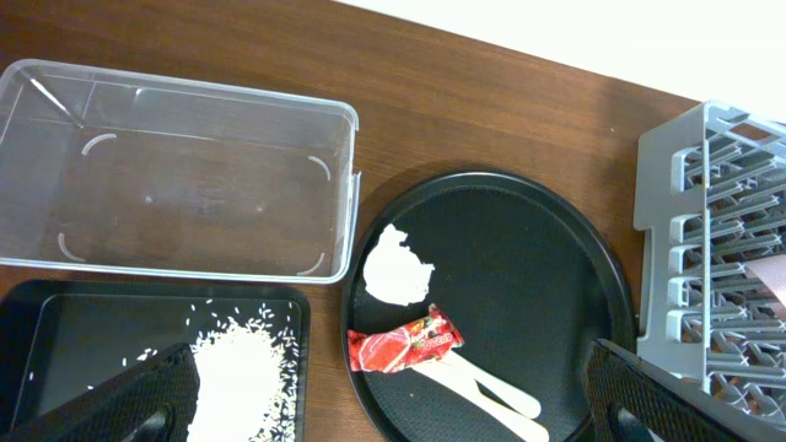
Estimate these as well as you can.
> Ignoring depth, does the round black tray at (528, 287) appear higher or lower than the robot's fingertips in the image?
higher
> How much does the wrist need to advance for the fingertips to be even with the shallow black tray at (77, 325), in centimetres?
approximately 23 centimetres
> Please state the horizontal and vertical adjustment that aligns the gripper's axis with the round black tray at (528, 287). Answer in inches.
7 inches right and 9 inches down
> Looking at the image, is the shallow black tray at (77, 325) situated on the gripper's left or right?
left
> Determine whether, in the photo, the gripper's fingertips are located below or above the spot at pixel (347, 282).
below
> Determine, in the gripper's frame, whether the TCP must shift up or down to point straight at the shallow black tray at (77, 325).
down
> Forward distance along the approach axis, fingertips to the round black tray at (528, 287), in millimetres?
approximately 344 millimetres
